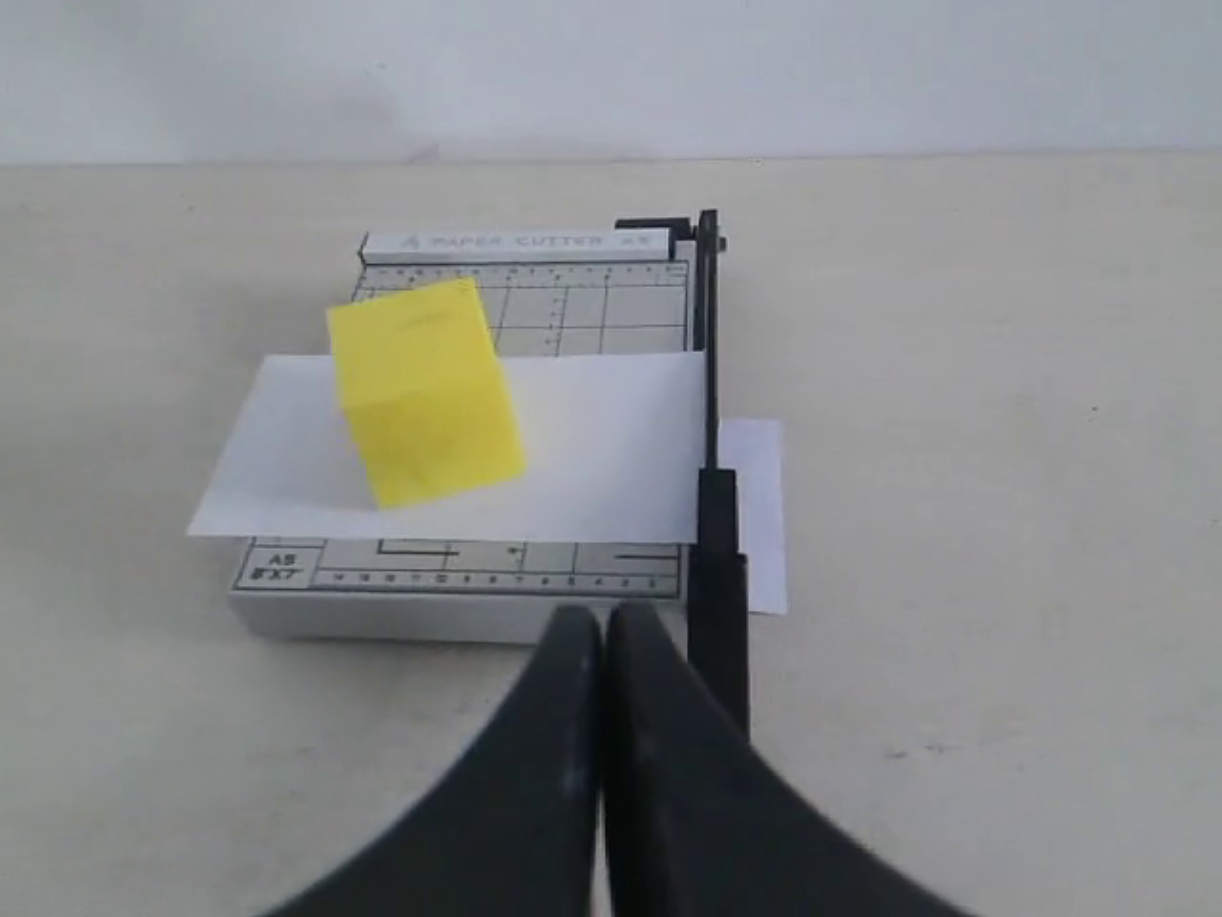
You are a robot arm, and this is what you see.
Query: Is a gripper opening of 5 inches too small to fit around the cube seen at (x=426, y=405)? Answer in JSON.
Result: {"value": false}
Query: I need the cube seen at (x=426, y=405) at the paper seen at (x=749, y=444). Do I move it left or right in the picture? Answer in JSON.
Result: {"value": "right"}
